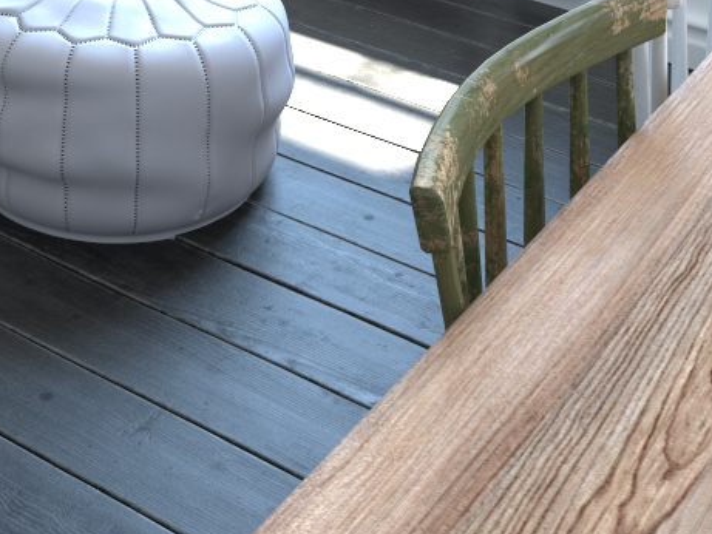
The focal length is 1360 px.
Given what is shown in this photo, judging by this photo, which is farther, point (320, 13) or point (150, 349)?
point (320, 13)

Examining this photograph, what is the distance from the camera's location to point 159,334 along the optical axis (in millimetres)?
2065

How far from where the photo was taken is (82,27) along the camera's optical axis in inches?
82.6

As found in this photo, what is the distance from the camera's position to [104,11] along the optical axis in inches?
83.7

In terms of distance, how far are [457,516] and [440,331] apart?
135 cm

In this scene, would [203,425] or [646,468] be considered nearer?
[646,468]

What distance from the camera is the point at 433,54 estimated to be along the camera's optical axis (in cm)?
296

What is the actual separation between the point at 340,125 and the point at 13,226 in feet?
2.33

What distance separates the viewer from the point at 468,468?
0.82 m

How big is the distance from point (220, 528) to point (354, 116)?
113 cm

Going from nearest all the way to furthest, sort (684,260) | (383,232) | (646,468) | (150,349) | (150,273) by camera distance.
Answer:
1. (646,468)
2. (684,260)
3. (150,349)
4. (150,273)
5. (383,232)

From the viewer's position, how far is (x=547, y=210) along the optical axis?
2461 mm

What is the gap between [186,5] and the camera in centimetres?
218

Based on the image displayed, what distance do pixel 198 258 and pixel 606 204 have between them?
4.10 ft

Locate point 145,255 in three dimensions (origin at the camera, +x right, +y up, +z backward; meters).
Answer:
(-0.34, 0.02, -2.23)

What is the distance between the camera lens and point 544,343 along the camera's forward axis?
92 centimetres

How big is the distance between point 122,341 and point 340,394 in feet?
1.09

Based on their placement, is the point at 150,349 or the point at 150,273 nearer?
the point at 150,349

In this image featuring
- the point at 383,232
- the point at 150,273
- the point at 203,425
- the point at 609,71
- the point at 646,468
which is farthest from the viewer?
the point at 609,71

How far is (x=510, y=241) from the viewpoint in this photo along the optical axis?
2368mm

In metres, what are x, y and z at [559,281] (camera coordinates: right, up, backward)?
(0.14, -0.01, -0.98)

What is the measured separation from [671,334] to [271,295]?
1.27 m

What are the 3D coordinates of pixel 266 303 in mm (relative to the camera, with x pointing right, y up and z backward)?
(-140, -55, -2153)
